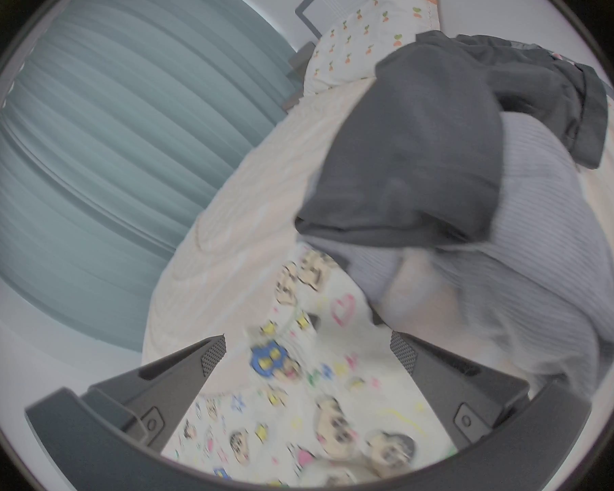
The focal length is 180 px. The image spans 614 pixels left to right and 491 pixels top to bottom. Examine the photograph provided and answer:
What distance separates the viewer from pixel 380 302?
140 millimetres

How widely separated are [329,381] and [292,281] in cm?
11.8

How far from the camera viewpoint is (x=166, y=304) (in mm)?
602

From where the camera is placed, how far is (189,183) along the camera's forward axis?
1013 millimetres

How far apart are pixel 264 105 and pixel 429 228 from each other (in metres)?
1.400

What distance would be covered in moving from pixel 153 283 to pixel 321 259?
1.686 meters

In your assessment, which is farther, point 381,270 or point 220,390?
point 220,390

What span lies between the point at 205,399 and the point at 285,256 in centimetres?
28.3

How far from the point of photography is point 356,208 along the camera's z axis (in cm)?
9.5

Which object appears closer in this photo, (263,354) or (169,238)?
(263,354)

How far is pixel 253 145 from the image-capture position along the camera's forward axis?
109.5 centimetres

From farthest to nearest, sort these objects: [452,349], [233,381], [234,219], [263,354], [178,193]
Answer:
[178,193] > [234,219] > [233,381] > [263,354] > [452,349]

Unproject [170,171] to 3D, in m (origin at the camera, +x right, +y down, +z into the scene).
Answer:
(-0.890, -0.488, 0.915)

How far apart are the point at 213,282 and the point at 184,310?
0.607 feet

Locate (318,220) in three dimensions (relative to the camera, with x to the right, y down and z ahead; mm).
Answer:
(8, -18, 124)

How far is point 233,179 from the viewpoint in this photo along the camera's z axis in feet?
2.565

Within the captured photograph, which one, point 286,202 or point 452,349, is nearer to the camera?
point 452,349

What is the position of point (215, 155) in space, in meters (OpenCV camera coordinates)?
(-0.609, -0.600, 1.011)

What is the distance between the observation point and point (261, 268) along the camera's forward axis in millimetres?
272

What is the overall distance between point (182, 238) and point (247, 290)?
123.6cm

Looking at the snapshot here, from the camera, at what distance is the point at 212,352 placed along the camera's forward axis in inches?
2.88

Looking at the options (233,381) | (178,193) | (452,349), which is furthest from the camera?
(178,193)

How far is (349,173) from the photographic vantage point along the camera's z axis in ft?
0.315
